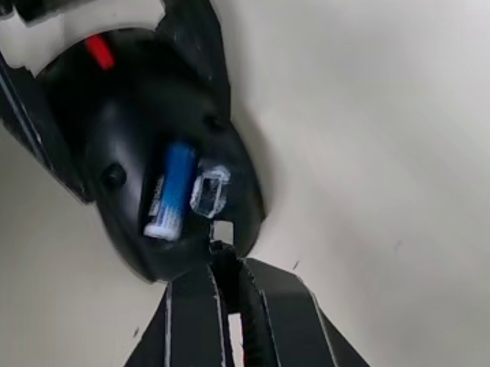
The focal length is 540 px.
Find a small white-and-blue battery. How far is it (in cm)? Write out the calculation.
Location: (169, 190)
Endpoints: (160, 239), (187, 144)
Span in pixels = sqrt((187 - 160)^2 + (239 - 144)^2) = 99 px
True span: about 3.4 cm
Depth = focal length * true span / span in pixels = 540 * 3.4 / 99 = 18.5 cm
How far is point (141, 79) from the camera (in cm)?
19.2
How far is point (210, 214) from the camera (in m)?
0.183
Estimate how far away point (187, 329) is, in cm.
7.3
